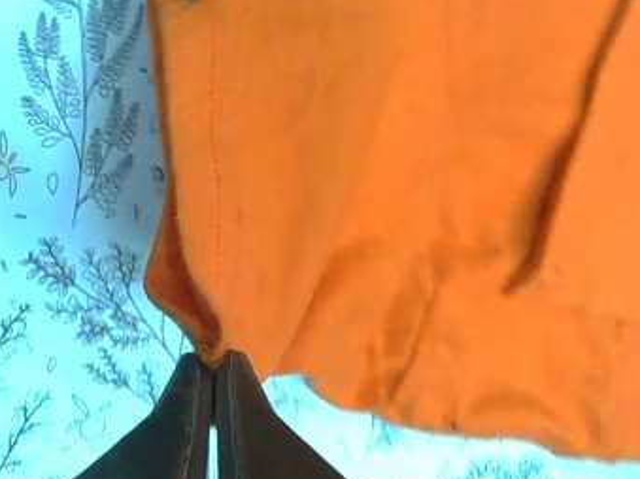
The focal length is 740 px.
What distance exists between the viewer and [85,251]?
0.23 meters

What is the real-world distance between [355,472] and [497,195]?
11.7cm

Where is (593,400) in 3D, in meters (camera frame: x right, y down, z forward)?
(0.105, 0.063, 0.300)

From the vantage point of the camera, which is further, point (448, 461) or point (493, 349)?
point (448, 461)

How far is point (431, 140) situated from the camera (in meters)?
0.25

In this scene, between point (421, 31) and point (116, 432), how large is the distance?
0.548 feet

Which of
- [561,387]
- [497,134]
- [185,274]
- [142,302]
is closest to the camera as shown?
[185,274]

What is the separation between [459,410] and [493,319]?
0.115ft

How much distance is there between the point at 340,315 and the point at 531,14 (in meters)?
0.12

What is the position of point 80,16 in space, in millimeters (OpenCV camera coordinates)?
(-69, -65, 209)

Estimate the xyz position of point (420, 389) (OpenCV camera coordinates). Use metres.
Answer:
(0.035, 0.053, 0.265)

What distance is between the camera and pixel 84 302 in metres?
0.23

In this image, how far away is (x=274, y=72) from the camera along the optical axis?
21.8 cm

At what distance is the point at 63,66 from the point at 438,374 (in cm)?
16.2

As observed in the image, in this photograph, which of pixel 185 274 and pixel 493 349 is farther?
pixel 493 349

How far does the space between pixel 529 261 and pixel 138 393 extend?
0.14 meters

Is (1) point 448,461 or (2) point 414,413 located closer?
(2) point 414,413

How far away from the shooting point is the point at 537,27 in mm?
255

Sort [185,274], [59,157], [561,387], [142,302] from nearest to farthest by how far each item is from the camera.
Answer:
1. [185,274]
2. [59,157]
3. [142,302]
4. [561,387]

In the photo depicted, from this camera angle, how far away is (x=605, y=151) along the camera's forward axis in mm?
275

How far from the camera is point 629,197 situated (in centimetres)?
28.4

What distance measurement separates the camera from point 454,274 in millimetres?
262

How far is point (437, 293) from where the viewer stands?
0.26 m
